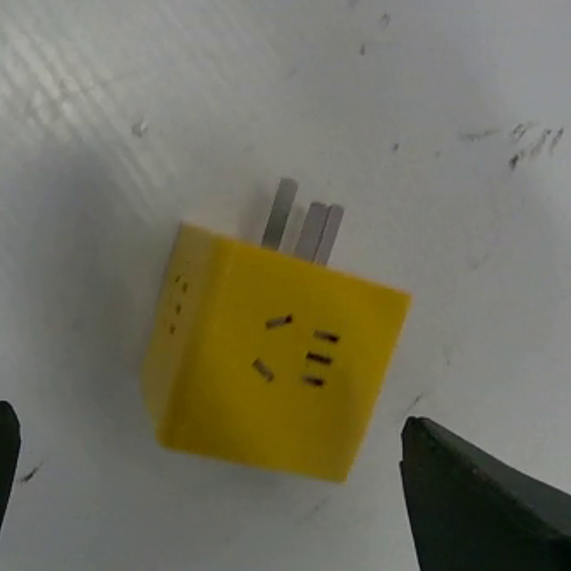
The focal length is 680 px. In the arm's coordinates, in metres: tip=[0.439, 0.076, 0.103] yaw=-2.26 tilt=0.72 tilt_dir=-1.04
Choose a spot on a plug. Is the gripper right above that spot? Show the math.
Plug: at (274, 343)
Spot straight below the gripper: (181, 393)
Offset right in the picture ~ 0.024 m
Offset up in the picture ~ 0.013 m
Picture right, in the arm's axes = (cos(yaw), sin(yaw)) = (cos(-2.26), sin(-2.26)) = (-0.636, -0.772)
Picture up, in the arm's axes = (-sin(yaw), cos(yaw)) = (0.772, -0.636)
Move = offset right * picture right + offset up * picture up = 0.024 * (-0.636, -0.772) + 0.013 * (0.772, -0.636) = (-0.005, -0.027) m
New position = tip + move = (0.439, 0.076) + (-0.005, -0.027) = (0.434, 0.049) m
Distance to move = sqrt((-0.005)**2 + (-0.027)**2) = 0.027 m
Lined up (within 0.02 m)? 0.027 >= 0.02, so no
